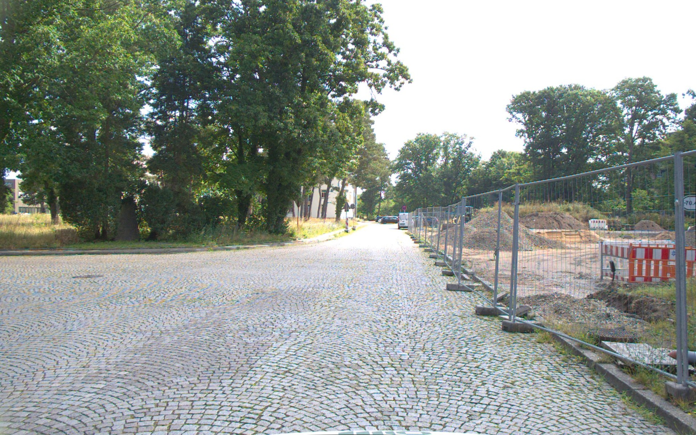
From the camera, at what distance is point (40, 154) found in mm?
26887

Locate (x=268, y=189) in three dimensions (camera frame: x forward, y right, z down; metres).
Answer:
(36.66, -5.35, -1.47)

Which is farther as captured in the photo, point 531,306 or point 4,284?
point 4,284

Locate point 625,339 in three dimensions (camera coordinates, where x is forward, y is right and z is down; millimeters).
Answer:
(6624, 3073, 1352)

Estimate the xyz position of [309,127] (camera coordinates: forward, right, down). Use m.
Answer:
(37.33, -2.82, -5.27)

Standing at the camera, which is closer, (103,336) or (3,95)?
(103,336)

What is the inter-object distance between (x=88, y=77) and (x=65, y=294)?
1638 centimetres

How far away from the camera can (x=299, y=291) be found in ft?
38.1

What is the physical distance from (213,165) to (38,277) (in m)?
23.5

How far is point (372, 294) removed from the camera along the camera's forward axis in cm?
1147

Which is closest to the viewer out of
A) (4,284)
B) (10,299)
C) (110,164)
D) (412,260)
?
(10,299)

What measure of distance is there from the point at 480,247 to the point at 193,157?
1717cm

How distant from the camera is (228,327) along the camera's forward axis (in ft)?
25.4

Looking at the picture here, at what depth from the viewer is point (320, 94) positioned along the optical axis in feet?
123

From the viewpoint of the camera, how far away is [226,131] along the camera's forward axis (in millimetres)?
36019

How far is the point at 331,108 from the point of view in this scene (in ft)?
109

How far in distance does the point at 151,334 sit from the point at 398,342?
3151 mm

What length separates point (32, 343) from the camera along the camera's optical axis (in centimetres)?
710

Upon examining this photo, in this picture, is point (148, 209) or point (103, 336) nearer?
point (103, 336)

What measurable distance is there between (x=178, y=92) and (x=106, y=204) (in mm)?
7089

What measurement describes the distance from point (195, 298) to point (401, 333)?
4.76 m

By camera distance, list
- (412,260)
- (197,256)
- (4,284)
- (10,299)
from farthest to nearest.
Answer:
(197,256)
(412,260)
(4,284)
(10,299)

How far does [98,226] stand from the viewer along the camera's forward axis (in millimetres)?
30006
